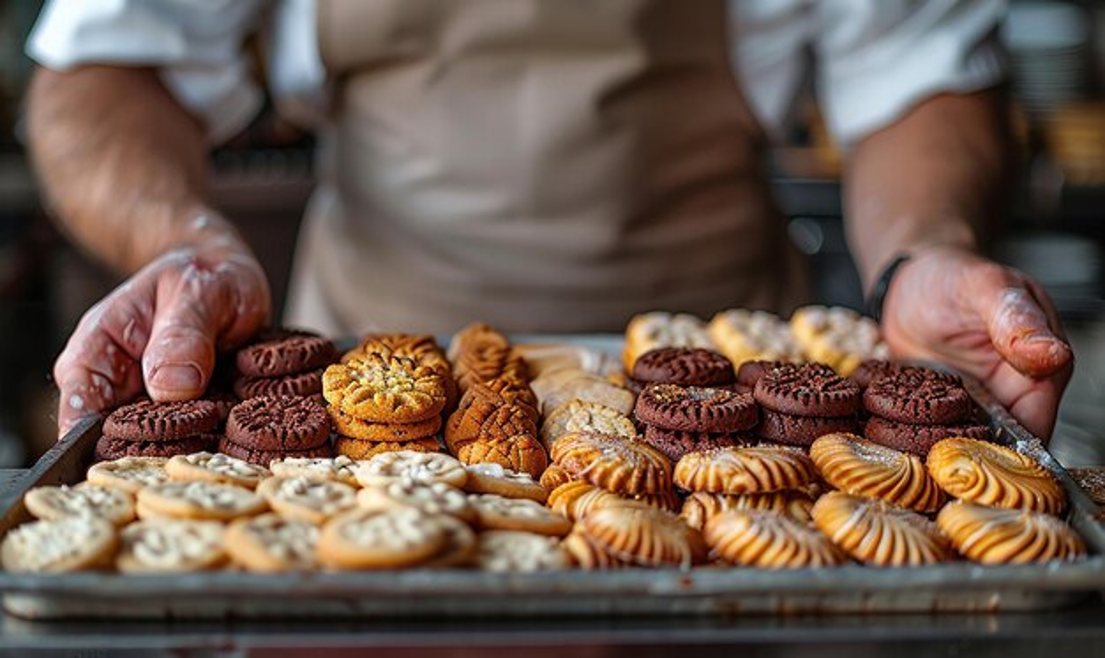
the cookie seen at x=1008, y=535 distance to camera:
78.7 centimeters.
distance from the round golden cookie seen at x=879, y=531 to the cookie seen at x=1008, y=535:
5.2 centimeters.
estimated depth of the round golden cookie seen at x=879, y=531:
79.4 centimeters.
distant one of the chocolate cookie seen at x=696, y=408, the spot at x=851, y=22:
The spot at x=851, y=22.
depth to the spot at x=563, y=300:
126.2 centimeters.
